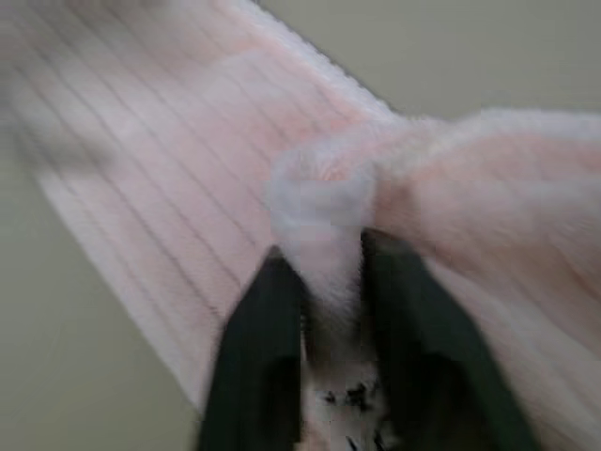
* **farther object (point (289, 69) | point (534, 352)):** Point (289, 69)
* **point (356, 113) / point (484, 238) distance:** 60mm
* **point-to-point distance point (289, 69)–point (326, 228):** 94mm
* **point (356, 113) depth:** 126mm
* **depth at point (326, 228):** 79mm
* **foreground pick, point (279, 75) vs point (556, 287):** Point (556, 287)
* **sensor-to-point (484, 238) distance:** 90mm
